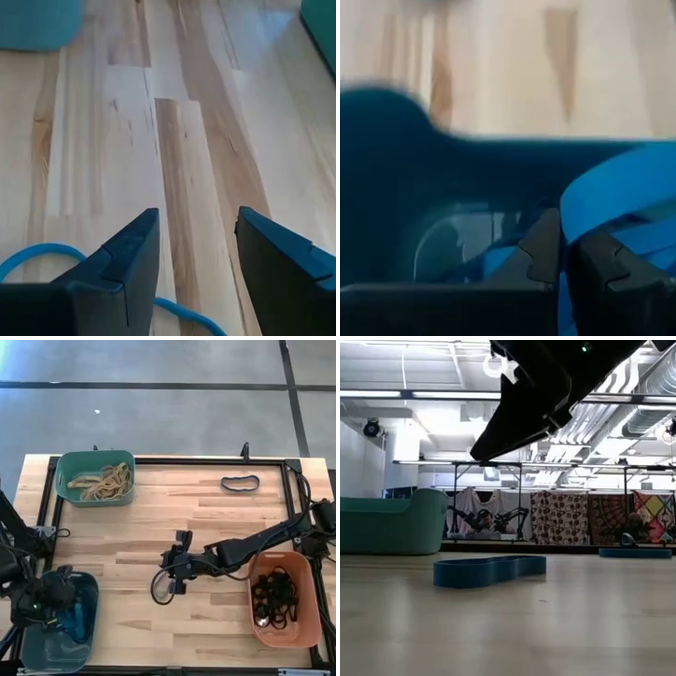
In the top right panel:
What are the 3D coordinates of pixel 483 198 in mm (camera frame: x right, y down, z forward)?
(-16, 21, 209)

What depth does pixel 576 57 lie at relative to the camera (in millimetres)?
264

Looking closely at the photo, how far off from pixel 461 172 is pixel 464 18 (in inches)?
6.14

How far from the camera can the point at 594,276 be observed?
6.5 cm

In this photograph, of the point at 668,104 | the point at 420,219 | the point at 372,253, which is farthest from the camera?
the point at 668,104

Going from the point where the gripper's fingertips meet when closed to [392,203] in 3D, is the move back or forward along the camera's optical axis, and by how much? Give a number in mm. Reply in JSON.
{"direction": "forward", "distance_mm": 65}

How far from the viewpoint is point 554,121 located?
0.243m

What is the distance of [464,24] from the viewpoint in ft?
0.871

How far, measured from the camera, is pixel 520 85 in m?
0.251

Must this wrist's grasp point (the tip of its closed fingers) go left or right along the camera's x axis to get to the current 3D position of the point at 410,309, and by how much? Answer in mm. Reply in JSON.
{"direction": "left", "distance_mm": 31}

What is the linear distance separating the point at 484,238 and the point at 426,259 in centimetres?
4.0

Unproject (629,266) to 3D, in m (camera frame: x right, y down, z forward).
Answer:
(0.026, 0.021, 0.062)

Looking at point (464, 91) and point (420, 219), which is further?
point (464, 91)

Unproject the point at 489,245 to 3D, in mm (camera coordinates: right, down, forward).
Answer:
(-13, 52, 205)

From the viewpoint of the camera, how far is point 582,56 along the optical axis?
0.265m

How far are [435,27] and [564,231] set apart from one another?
0.775 feet

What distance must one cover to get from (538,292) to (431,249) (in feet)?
0.594

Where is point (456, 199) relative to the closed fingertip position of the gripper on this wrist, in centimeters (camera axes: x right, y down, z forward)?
(-5.4, 0.1, 9.9)

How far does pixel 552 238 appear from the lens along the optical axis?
7.8 centimetres

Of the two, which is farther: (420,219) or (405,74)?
(405,74)

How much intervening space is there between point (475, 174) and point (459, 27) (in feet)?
0.484

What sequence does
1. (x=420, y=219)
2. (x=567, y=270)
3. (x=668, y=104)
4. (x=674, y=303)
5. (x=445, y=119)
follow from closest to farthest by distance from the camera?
(x=674, y=303), (x=567, y=270), (x=420, y=219), (x=445, y=119), (x=668, y=104)

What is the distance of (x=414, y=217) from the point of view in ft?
0.651

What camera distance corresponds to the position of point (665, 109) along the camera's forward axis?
25.5 centimetres

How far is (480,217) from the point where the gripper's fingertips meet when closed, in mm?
111

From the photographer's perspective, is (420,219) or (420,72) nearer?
(420,219)

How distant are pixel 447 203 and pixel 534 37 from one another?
0.542 feet
